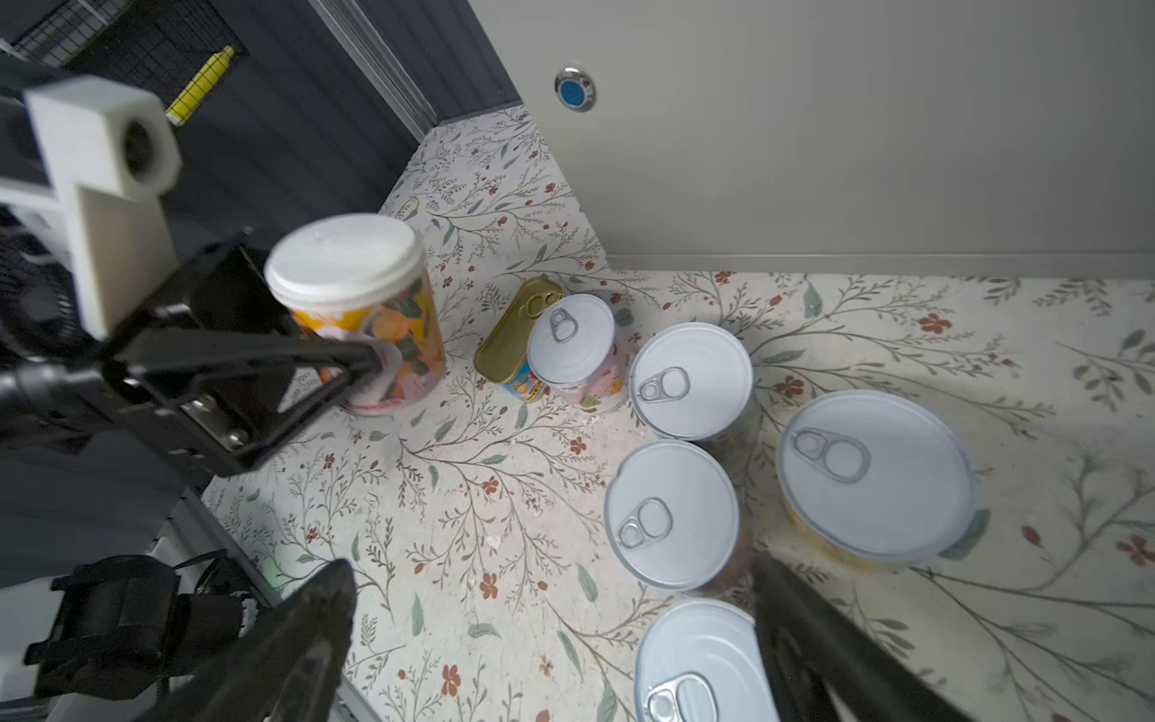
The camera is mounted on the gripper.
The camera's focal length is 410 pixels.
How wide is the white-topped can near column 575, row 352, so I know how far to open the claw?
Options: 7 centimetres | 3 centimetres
7 centimetres
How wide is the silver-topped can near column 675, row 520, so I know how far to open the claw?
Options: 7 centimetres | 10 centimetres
7 centimetres
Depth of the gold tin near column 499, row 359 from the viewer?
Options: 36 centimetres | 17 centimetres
36 centimetres
